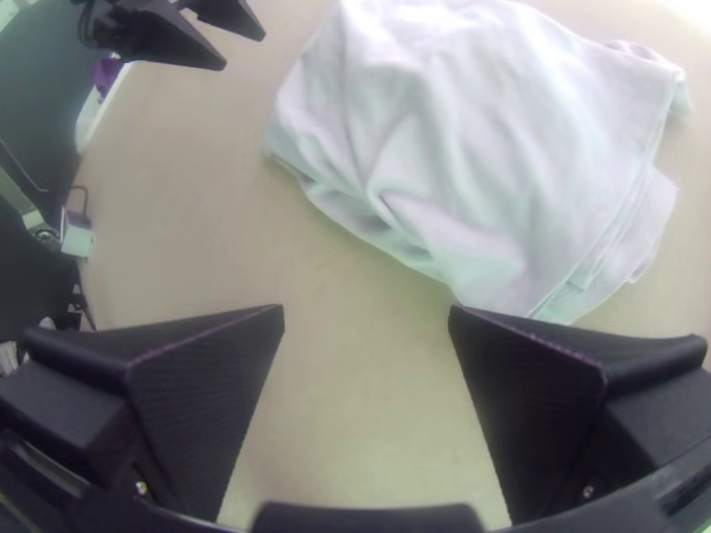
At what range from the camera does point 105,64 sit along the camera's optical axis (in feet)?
2.001

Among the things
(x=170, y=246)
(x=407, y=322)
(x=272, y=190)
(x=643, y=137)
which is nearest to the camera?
(x=643, y=137)

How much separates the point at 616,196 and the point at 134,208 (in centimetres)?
53.1

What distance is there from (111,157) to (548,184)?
67.9 centimetres

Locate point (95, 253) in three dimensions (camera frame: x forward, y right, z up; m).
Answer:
(0.470, -0.460, 0.007)

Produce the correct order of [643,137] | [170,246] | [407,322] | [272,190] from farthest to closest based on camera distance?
[170,246] → [272,190] → [407,322] → [643,137]

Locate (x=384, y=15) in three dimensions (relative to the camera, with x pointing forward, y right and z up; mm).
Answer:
(198, 20, 183)

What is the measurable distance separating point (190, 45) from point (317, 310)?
0.704 ft

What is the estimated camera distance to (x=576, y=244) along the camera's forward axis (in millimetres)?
135

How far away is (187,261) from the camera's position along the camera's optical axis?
0.334m

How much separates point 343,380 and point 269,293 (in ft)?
0.312

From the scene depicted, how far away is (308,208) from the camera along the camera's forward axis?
10.64 inches

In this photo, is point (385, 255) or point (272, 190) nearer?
point (385, 255)

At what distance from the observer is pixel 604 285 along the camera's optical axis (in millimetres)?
137

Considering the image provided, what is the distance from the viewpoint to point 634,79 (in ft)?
0.394

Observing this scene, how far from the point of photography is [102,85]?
597 millimetres

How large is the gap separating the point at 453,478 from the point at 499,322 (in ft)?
0.634

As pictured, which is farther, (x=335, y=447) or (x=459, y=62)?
(x=335, y=447)

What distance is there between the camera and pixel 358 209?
0.227 metres

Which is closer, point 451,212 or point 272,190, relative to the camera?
point 451,212

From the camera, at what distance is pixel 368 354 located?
23.5 centimetres

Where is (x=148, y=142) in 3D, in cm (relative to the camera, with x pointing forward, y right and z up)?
(42.2, -31.9, 17.8)

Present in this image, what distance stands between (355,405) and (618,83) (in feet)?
0.898
